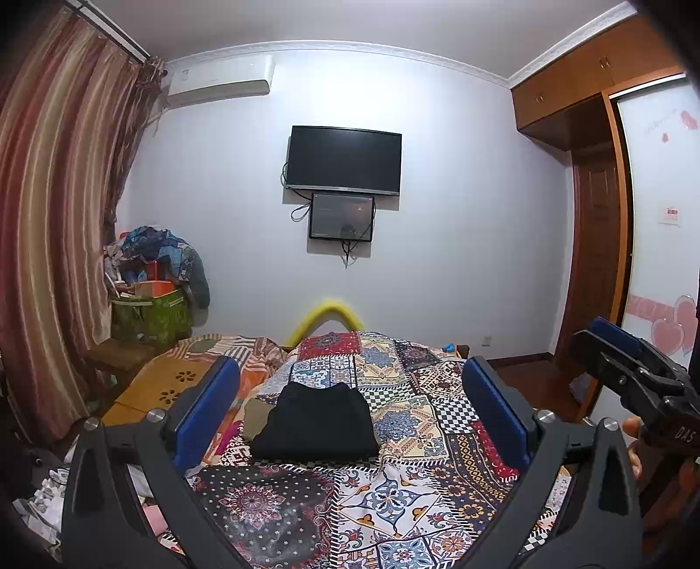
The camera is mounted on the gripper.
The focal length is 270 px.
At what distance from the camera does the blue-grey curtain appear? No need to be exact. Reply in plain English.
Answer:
No blue-grey curtain in view, so I can't say.
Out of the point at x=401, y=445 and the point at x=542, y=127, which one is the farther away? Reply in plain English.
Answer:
That would be the point at x=542, y=127.
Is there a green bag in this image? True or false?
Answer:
True
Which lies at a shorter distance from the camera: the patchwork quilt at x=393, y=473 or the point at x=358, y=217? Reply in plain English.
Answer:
The patchwork quilt at x=393, y=473 is the nearer one.
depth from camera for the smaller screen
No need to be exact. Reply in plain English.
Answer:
5 feet.
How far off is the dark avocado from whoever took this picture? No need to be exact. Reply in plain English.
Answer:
This photo doesn't show any dark avocado.
